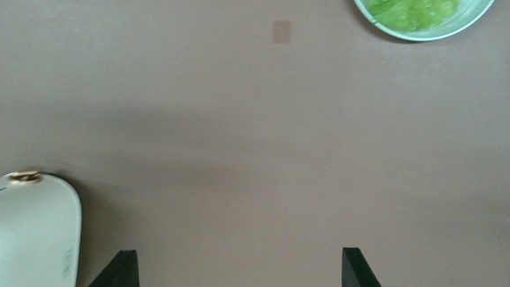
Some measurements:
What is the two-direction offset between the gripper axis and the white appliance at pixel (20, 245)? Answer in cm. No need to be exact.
28 cm left, 10 cm down
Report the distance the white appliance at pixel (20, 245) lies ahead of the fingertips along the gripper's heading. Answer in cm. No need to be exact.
23 cm
